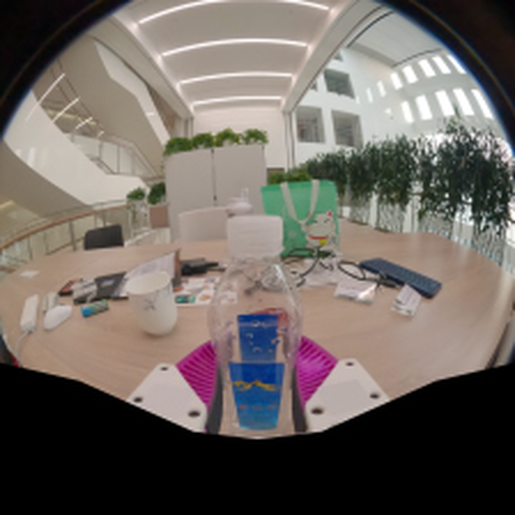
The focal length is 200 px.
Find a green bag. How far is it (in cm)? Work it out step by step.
Location: (306, 210)
Endpoints: (297, 183), (303, 247)
Size in the image = √((303 - 297)² + (247 - 183)²) = 64 px
Actual size ≈ 21.7 cm
Distance from the camera = focal length × actual size / size in the image = 200 × 21.7 / 64 = 67.8 cm
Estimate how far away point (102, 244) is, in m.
1.31
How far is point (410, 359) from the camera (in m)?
0.21
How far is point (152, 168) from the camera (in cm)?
593.0
